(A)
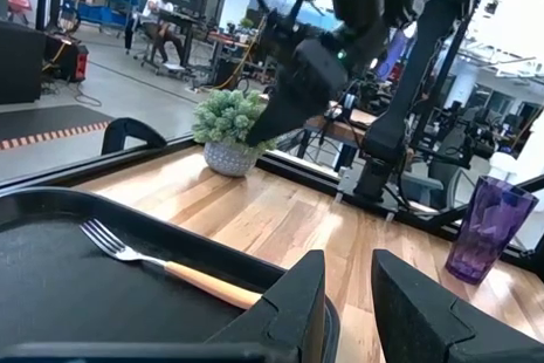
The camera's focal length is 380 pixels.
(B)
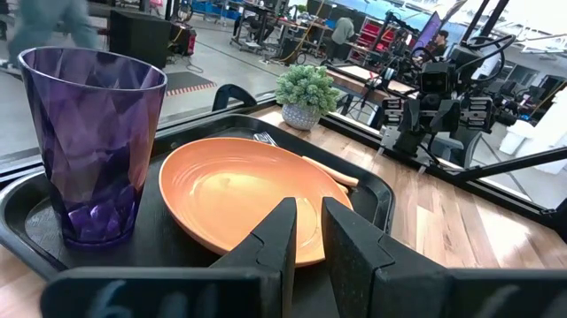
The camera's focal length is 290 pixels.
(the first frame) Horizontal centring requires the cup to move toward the left.
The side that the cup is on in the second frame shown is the left.
